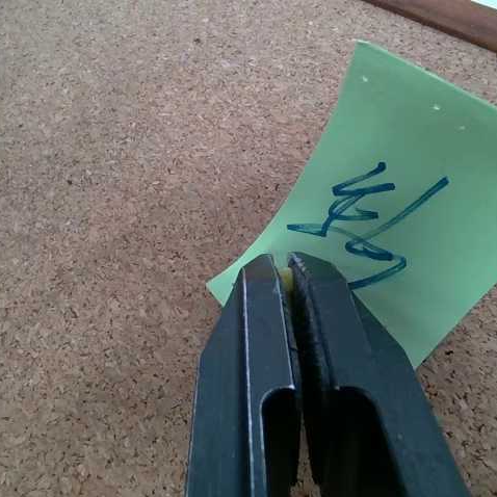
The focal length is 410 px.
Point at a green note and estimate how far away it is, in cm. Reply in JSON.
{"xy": [421, 192], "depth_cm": 9.7}
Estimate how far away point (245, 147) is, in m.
0.134
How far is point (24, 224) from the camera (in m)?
0.131
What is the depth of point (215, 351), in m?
0.067
